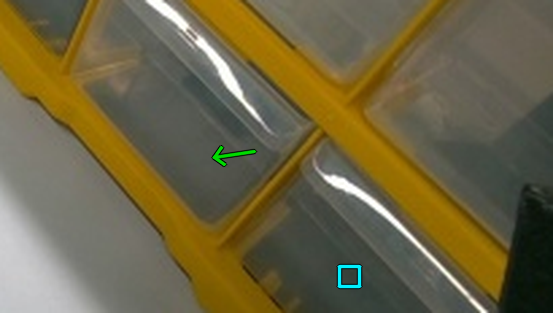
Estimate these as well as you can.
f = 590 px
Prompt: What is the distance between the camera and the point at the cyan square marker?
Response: 9.6 inches

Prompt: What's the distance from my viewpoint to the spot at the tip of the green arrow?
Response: 10.2 inches

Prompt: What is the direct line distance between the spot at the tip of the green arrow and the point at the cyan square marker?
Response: 3.0 inches

